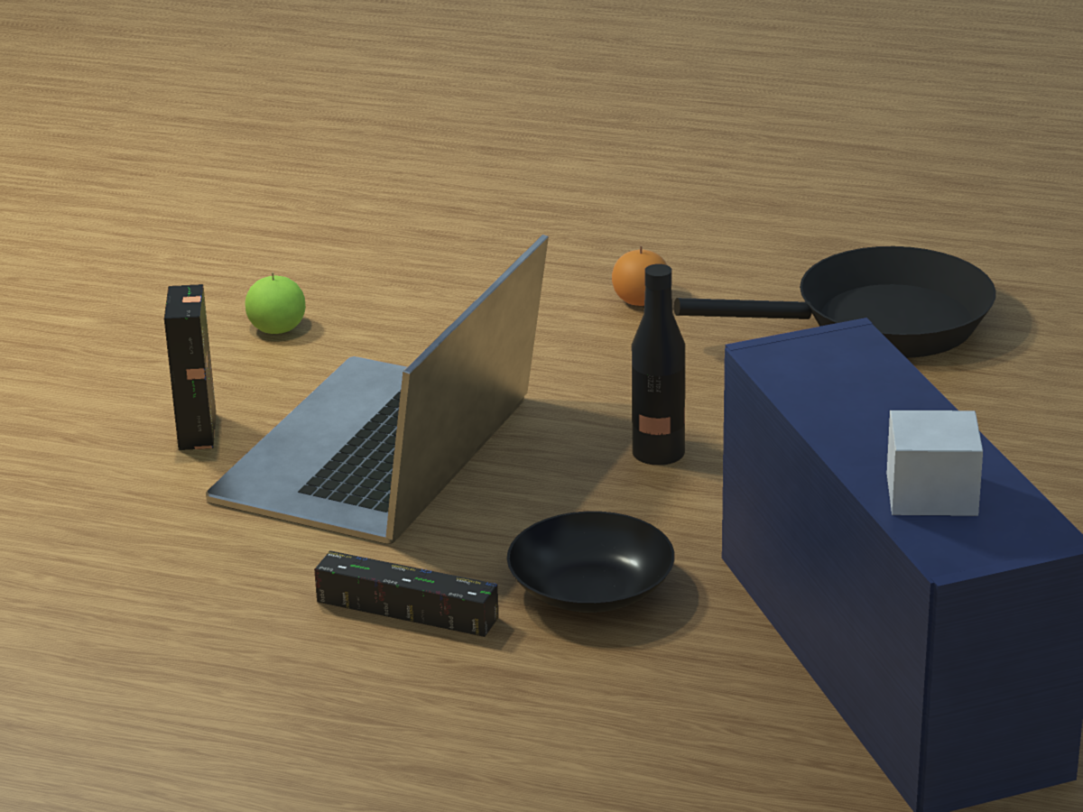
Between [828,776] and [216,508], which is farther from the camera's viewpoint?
[216,508]

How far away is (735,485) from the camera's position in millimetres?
2597

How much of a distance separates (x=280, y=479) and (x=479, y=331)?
285mm

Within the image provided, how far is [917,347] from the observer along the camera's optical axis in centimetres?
303.6

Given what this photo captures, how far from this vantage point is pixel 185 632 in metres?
2.58

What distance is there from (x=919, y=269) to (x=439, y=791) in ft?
3.82

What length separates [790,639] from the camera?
2.53 metres

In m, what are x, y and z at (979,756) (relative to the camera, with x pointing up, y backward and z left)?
(-0.317, -2.285, -0.396)

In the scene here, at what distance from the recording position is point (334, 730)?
7.984 ft

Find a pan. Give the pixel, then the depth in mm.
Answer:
(882, 290), 3200 mm

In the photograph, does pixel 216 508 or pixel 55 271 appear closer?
pixel 216 508

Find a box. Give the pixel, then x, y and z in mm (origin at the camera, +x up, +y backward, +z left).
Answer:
(934, 463), at (-51, -2244, -349)

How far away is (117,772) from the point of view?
2.38 meters

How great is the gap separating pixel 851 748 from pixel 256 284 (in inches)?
42.72

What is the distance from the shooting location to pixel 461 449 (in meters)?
2.83

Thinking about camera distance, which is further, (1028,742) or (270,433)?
(270,433)

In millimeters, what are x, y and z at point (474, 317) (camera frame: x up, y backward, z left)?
(96, -2722, 72)

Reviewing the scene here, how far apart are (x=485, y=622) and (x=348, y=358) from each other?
600 mm

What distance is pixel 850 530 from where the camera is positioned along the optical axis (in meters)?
2.33
